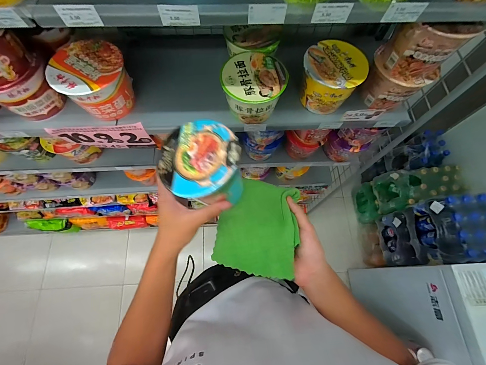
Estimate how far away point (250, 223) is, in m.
0.38
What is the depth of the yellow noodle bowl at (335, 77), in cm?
54.5
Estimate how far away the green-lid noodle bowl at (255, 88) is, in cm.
53.2
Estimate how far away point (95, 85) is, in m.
0.47
